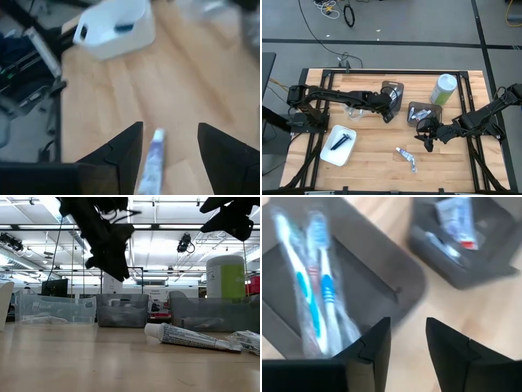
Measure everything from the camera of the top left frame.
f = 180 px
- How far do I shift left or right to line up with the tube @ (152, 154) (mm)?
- 19 millimetres left
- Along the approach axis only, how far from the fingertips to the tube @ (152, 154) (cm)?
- 13.5 centimetres
